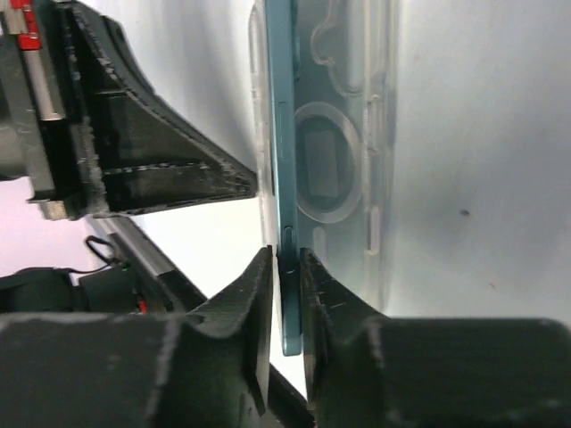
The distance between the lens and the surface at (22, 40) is 0.146 m.
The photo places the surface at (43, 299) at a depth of 0.362 m.
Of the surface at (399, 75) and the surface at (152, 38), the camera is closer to the surface at (399, 75).
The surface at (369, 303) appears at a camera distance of 0.160 m.
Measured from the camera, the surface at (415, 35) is 0.118 m away.
